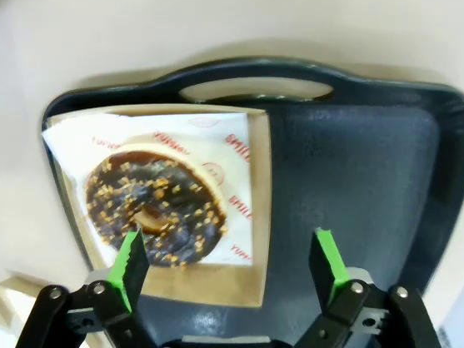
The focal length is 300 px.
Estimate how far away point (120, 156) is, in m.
0.17
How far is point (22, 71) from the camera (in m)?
0.19
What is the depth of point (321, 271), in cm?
11.3
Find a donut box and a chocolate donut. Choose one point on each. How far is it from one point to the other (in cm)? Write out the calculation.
Donut box: at (259, 199), depth ≈ 17.5 cm
Chocolate donut: at (156, 207), depth ≈ 17.5 cm
Difference across the image ≈ 6.1 cm
Depth difference = 17.5 - 17.5 = 0.0 cm
Distance = sqrt(difference across the image^2 + depth difference^2) = sqrt(6.1^2 + 0.0^2) = 6.1 cm
